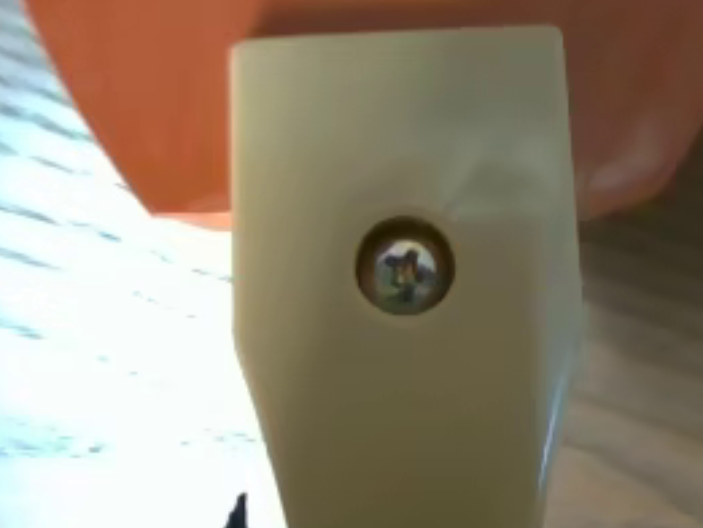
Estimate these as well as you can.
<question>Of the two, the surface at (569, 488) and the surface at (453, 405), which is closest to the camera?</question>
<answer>the surface at (453, 405)</answer>
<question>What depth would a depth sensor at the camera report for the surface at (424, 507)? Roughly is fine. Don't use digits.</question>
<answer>seven centimetres</answer>
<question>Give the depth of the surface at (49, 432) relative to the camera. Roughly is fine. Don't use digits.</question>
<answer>seventeen centimetres</answer>
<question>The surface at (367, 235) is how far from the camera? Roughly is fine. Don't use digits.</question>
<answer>eight centimetres</answer>
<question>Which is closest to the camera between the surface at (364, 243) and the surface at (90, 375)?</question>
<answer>the surface at (364, 243)</answer>
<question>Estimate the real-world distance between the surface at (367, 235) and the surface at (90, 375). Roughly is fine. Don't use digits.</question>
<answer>ten centimetres</answer>
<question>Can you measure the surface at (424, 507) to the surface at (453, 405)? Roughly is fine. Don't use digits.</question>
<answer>one centimetre</answer>
